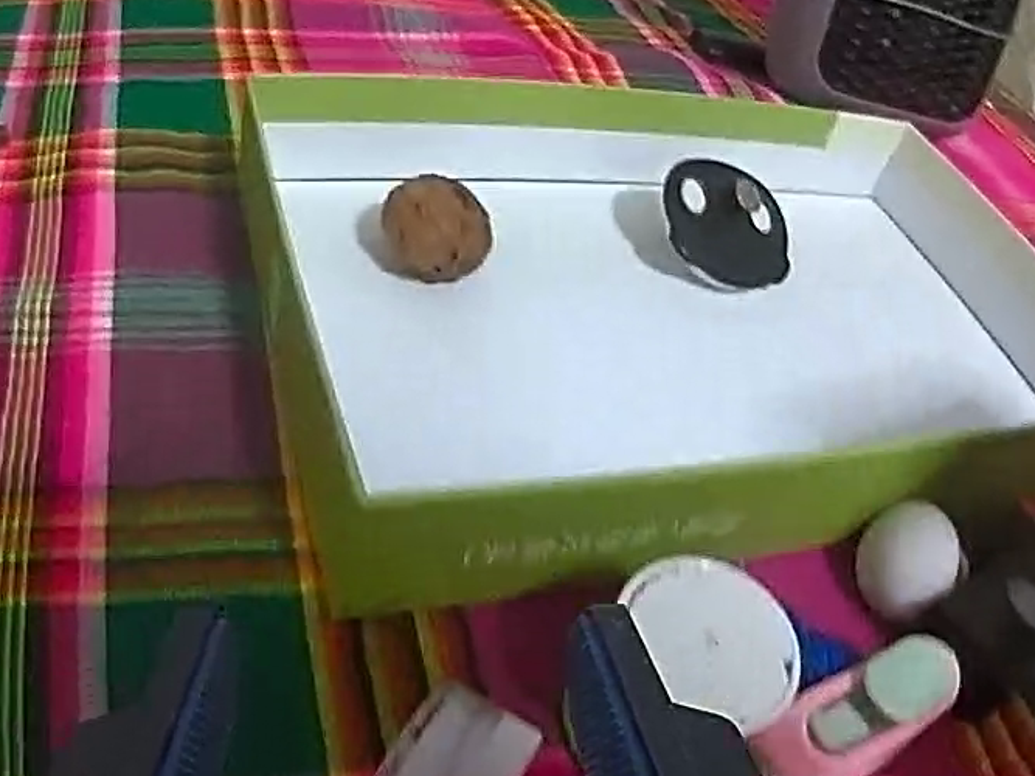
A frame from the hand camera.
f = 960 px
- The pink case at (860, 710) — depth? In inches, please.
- 5.9 inches
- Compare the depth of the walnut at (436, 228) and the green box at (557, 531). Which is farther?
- The walnut
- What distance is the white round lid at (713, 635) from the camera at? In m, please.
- 0.147 meters
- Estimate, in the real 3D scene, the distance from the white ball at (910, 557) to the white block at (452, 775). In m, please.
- 0.115 meters
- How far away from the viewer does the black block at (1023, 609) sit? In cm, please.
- 17.2 centimeters
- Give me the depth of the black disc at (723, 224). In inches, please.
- 10.4 inches
